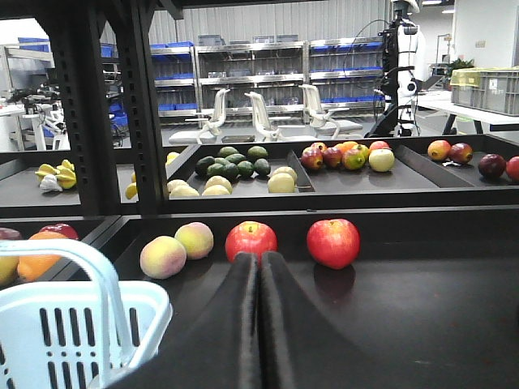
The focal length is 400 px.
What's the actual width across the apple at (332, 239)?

Best guess: 9.5 centimetres.

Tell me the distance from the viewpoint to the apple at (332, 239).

Looks like 72.4 centimetres.

